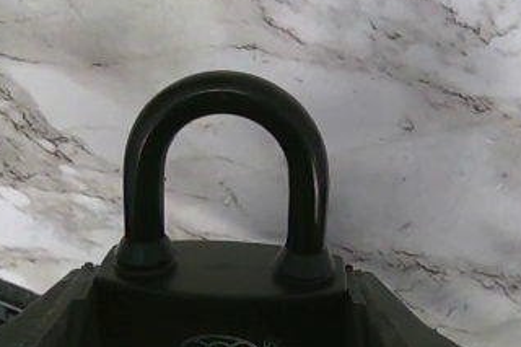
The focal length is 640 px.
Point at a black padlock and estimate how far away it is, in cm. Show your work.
Pixel: (222, 331)
Endpoints: (98, 276), (345, 276)
Apparent size = 345 - 98 = 247 px
Real size ≈ 5.1 cm
Depth = focal length * real size / apparent size = 640 * 5.1 / 247 = 13.2 cm
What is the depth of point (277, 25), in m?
0.219
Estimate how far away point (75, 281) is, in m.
0.132
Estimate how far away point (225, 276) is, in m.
0.131
